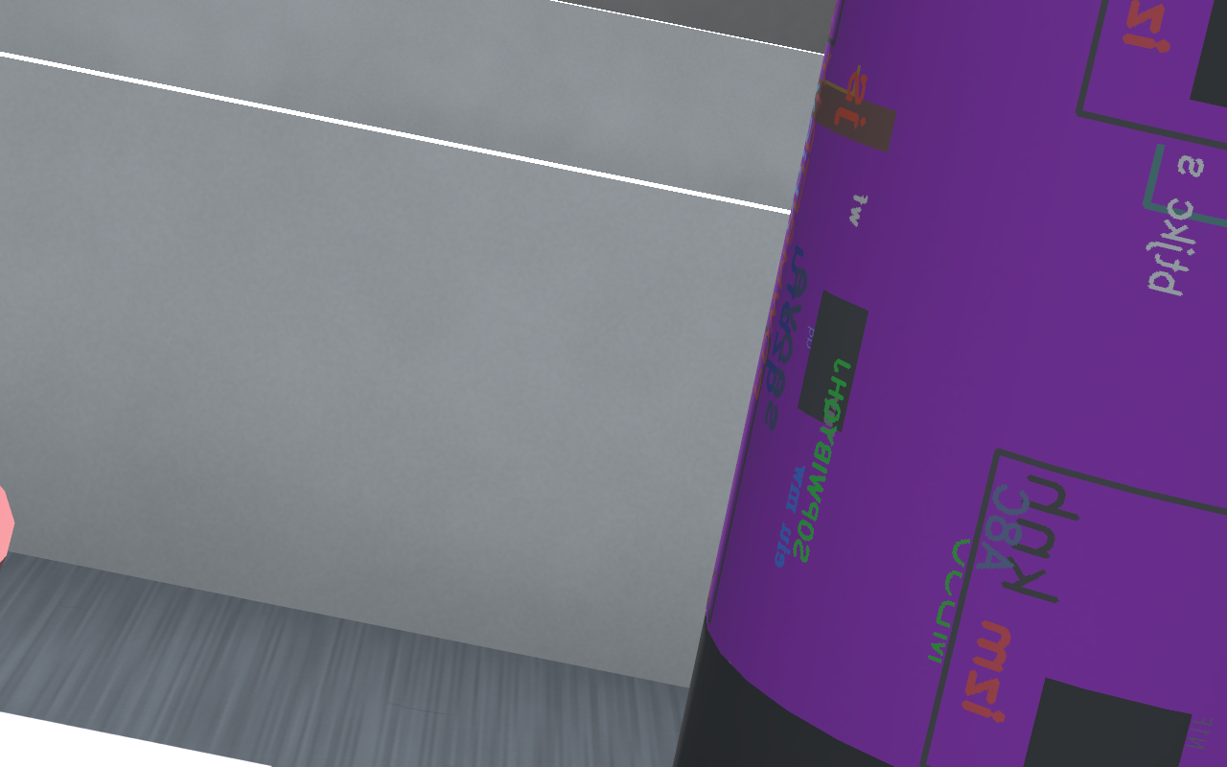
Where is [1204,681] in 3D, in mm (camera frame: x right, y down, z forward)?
(55, 28, 217)

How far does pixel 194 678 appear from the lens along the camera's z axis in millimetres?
323

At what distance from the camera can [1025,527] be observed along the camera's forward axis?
218mm

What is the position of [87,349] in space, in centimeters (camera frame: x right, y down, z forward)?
(-7.9, -0.5, 35.1)

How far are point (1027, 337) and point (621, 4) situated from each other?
3.621 feet

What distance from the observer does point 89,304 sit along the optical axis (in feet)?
1.148

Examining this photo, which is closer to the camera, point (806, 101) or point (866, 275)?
point (866, 275)

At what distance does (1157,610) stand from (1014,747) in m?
0.019

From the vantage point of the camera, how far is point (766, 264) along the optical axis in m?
0.344

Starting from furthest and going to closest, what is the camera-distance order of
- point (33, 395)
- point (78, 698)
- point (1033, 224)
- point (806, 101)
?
point (806, 101) > point (33, 395) > point (78, 698) > point (1033, 224)

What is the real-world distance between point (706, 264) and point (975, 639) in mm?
131

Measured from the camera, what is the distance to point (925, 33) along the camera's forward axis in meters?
0.224

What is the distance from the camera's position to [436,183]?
0.344 meters

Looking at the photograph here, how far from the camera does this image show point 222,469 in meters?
0.355

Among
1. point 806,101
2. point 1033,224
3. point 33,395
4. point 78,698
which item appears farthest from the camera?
point 806,101

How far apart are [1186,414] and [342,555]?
17.4 cm

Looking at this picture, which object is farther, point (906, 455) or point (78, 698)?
point (78, 698)

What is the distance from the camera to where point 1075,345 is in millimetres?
214

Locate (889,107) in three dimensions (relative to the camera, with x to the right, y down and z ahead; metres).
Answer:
(0.027, -0.027, 0.229)

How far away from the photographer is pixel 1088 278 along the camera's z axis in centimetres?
21.3

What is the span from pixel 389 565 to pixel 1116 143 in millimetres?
174

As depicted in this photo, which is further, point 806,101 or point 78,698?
point 806,101

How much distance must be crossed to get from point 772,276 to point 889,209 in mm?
117
